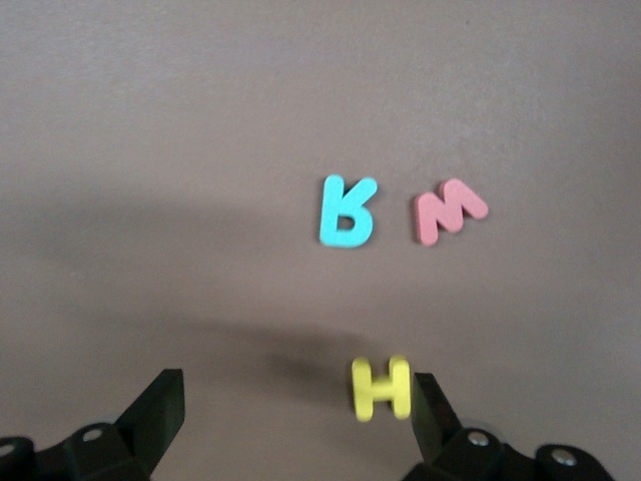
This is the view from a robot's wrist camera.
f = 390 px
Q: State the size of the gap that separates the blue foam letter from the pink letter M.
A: 0.8 inches
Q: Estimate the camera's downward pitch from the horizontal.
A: 81 deg
